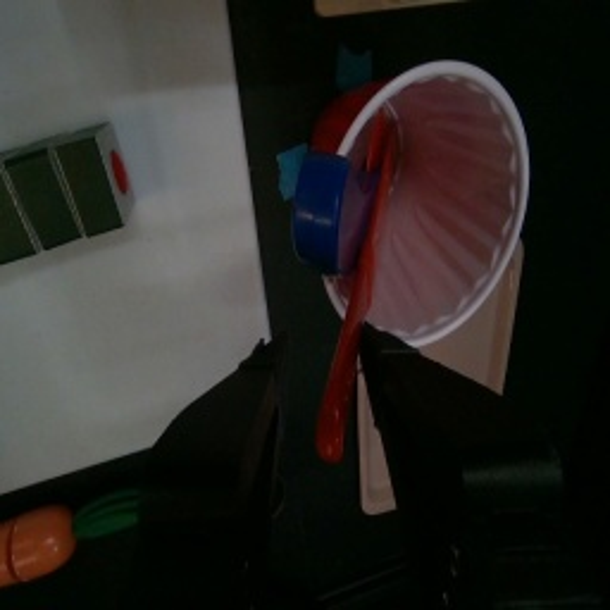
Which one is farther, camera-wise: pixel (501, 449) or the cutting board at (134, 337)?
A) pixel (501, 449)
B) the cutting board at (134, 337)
B
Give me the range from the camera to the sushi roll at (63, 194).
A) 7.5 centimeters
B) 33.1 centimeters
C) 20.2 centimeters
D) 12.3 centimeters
C
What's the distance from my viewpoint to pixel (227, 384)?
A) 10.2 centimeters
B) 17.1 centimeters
A
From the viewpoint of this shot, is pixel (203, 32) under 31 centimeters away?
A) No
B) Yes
B
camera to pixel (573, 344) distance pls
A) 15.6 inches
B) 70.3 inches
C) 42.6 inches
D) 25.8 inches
A
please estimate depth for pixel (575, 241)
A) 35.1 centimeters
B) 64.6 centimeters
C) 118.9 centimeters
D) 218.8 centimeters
A
